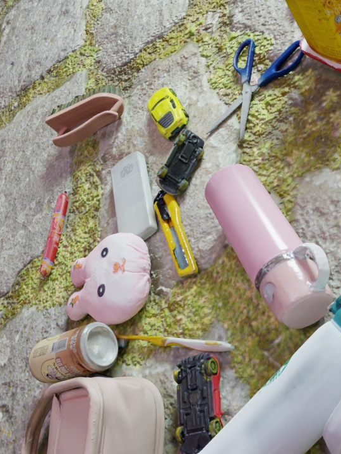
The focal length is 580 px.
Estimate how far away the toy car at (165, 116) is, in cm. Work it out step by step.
Opposite edges: (154, 93), (178, 134)
True span across the view: about 7.0 cm
Apparent span = sqrt((178 - 154)^2 + (134 - 93)^2) = 48 px
Distance from the camera = focal length * true span / apparent span = 580 * 7.0 / 48 = 84.6 cm
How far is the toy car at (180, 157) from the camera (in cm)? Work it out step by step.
Opposite edges: (196, 134), (166, 192)
True span across the view: about 8.6 cm
Apparent span = sqrt((196 - 166)^2 + (192 - 134)^2) = 65 px
Distance from the camera = focal length * true span / apparent span = 580 * 8.6 / 65 = 76.7 cm
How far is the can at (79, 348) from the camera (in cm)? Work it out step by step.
Opposite edges: (29, 370), (117, 340)
True span across the view: about 11.6 cm
Apparent span = sqrt((117 - 29)^2 + (370 - 340)^2) = 93 px
Distance from the camera = focal length * true span / apparent span = 580 * 11.6 / 93 = 72.3 cm
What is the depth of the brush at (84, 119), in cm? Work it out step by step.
Opposite edges: (52, 140), (124, 103)
True span across the view: about 13.2 cm
Apparent span = sqrt((124 - 52)^2 + (140 - 103)^2) = 81 px
Distance from the camera = focal length * true span / apparent span = 580 * 13.2 / 81 = 94.5 cm
